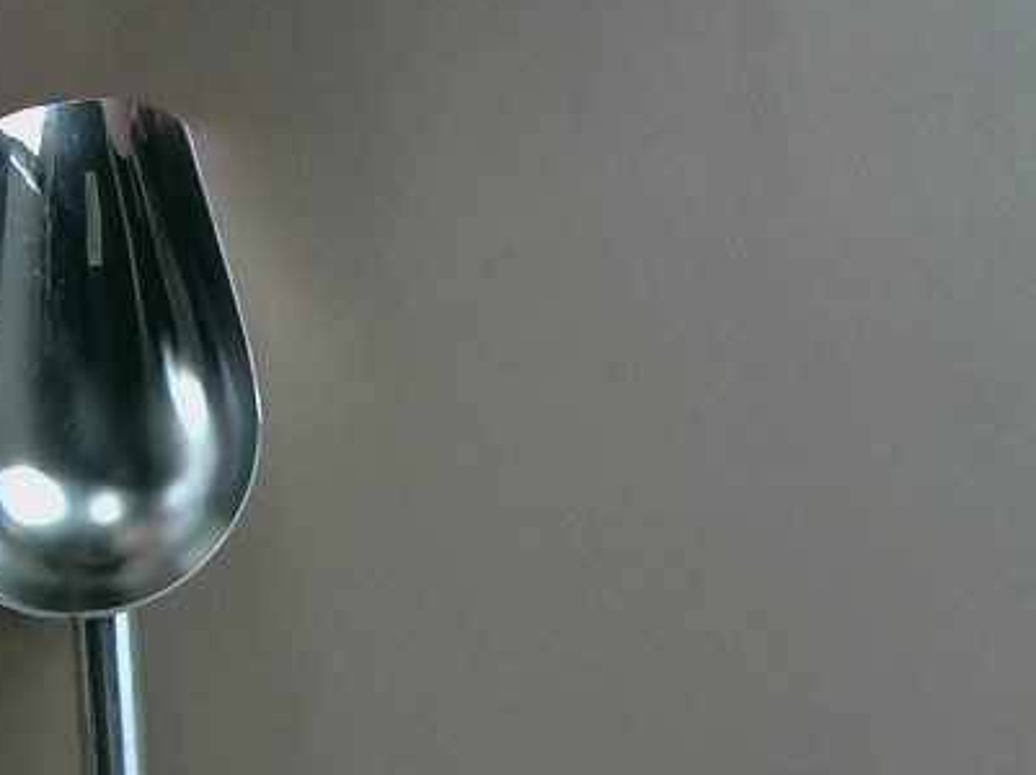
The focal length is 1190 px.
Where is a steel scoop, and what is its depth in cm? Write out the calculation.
Pixel: (81, 443)
Opposite edges: (83, 102), (83, 737)
Apparent span = 737 − 102 = 635 px
Real span ≈ 18.3 cm
Distance from the camera = focal length × real span / apparent span = 1190 × 18.3 / 635 = 34.3 cm
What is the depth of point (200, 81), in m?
0.369
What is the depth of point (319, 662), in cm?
37.0
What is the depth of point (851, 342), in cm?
36.8
